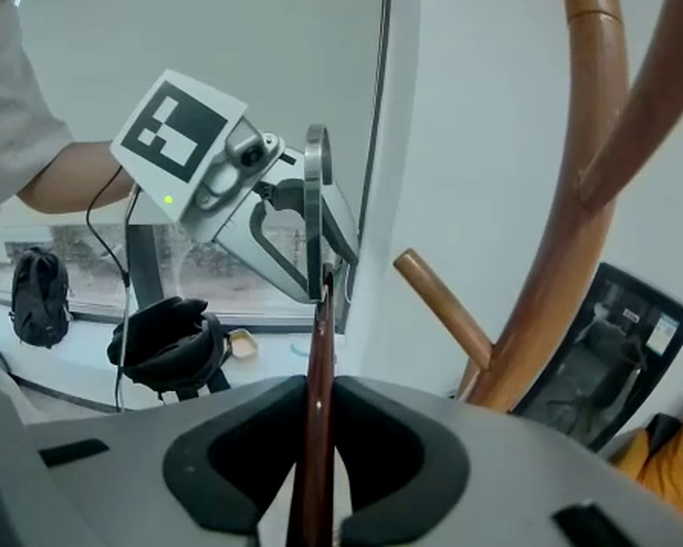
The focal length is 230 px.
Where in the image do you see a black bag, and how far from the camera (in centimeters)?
(168, 338), 62.4 centimeters

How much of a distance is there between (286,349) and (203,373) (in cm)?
40.4

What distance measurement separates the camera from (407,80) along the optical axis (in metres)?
0.554

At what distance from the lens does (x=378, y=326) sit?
2.688 feet

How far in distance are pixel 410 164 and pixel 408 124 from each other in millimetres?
116

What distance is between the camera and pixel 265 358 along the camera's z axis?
906 mm

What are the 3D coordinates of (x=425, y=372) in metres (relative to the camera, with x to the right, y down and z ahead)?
(0.401, 0.464, 1.025)

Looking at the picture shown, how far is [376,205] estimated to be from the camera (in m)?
0.796

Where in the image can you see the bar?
[318, 401]

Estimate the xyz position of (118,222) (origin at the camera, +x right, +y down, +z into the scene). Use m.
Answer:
(-0.848, -0.193, 0.640)

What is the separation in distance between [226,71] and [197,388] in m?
1.058

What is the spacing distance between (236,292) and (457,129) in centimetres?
118.6

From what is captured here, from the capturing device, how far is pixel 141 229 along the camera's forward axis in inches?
29.01

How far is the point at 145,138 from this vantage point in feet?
0.324

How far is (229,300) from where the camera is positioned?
3.747 ft

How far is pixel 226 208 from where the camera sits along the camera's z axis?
0.153 meters

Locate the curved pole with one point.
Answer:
[581,185]

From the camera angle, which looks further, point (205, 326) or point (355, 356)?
point (355, 356)

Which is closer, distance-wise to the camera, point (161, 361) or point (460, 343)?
point (460, 343)

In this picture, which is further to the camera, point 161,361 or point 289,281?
point 161,361
